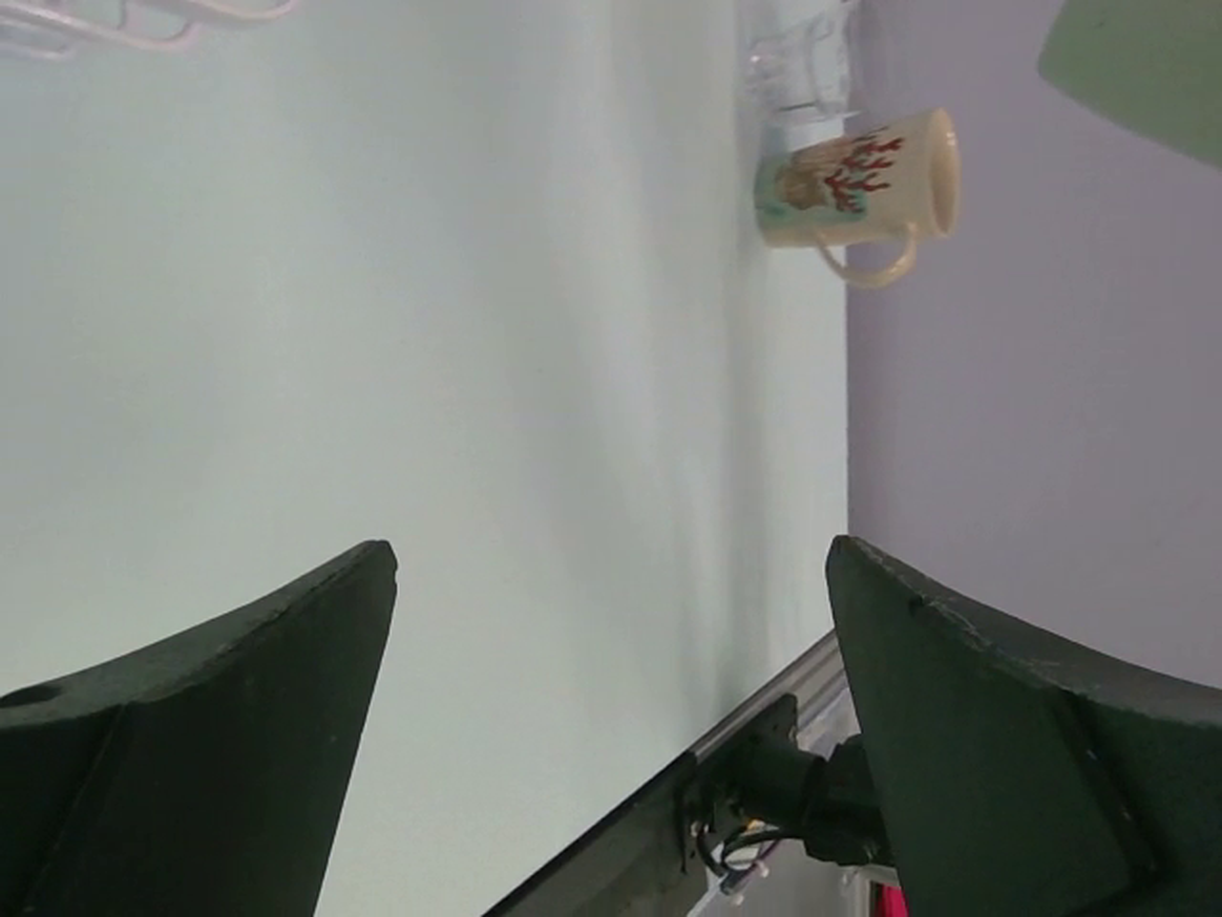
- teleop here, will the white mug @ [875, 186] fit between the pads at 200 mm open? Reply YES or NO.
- YES
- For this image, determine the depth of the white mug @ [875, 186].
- 21.8 in
